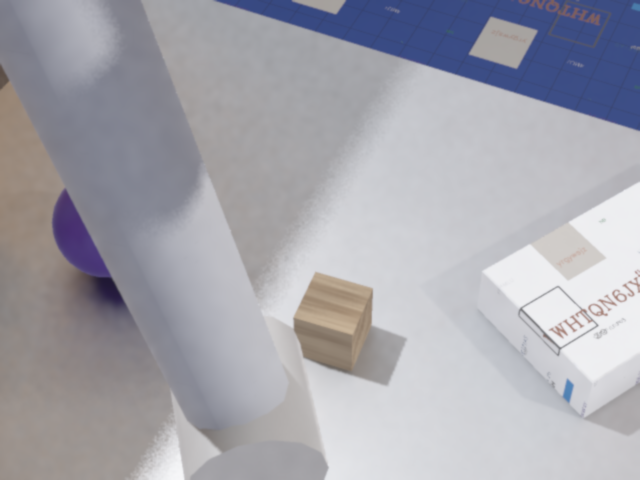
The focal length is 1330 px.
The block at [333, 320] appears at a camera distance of 762 mm.
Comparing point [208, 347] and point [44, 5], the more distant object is point [208, 347].
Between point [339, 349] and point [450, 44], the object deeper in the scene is point [450, 44].
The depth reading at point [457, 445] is 750 mm.
